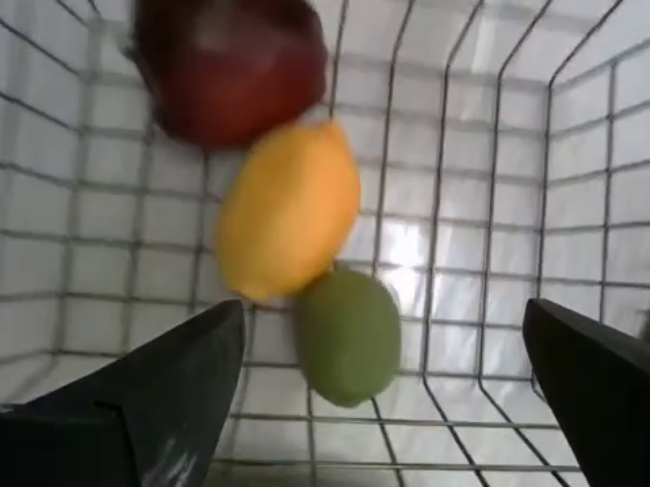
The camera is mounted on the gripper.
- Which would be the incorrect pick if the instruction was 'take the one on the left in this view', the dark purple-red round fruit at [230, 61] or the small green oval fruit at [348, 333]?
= the small green oval fruit
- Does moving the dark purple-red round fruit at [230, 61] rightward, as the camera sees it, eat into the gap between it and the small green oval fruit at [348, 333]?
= yes
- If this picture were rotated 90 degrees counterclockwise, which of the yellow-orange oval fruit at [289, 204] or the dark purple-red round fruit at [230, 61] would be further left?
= the dark purple-red round fruit
